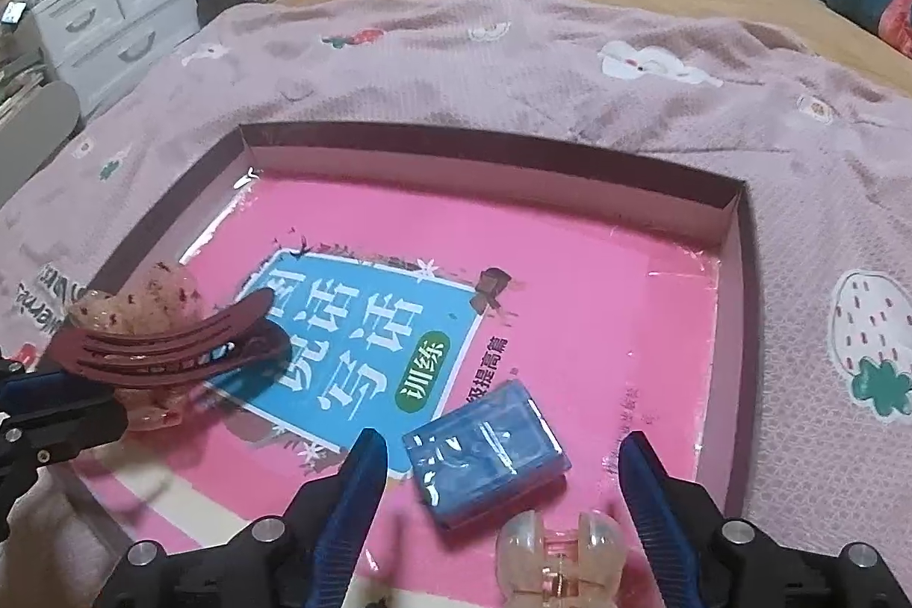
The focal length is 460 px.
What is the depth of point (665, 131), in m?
0.245
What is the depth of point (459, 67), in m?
0.304
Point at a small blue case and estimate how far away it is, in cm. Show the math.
Position in the image: (491, 450)
Edge pixels: (419, 488), (546, 422)
Apparent size = √((546 − 419)² + (488 − 422)²) = 143 px
Real size ≈ 4.2 cm
Distance from the camera = focal length × real size ÷ apparent size = 460 × 4.2 ÷ 143 = 13.5 cm
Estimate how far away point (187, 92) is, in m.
0.374
